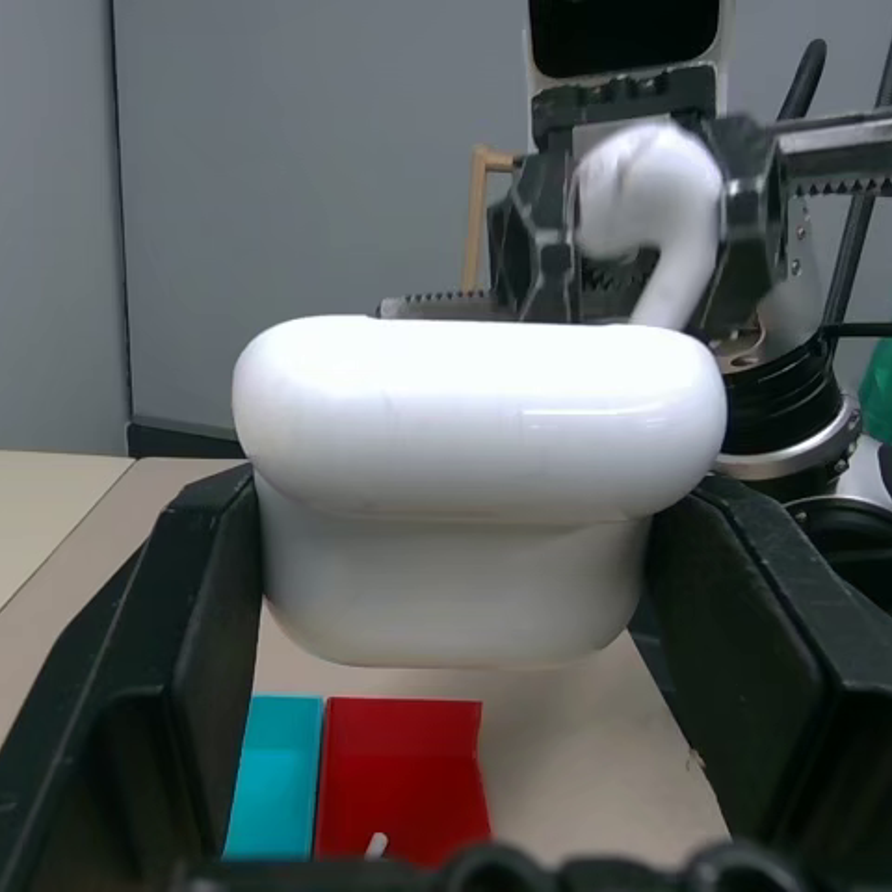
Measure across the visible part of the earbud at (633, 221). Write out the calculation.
Physical span ~ 2.5 cm
Edge pixels: (576, 214), (718, 232)
Span in the image = sqrt((718 - 576)**2 + (232 - 214)**2) = 143 px
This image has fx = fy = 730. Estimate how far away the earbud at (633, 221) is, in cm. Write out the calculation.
Distance = focal length * physical span / span in the image = 730 * 2.5 / 143 = 12.8 cm
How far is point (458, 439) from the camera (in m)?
0.072
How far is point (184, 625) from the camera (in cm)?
6.5
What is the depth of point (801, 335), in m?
0.247
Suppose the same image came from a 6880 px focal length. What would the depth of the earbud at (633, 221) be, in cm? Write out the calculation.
Distance = focal length * physical span / span in the image = 6880 * 2.5 / 143 = 120.3 cm
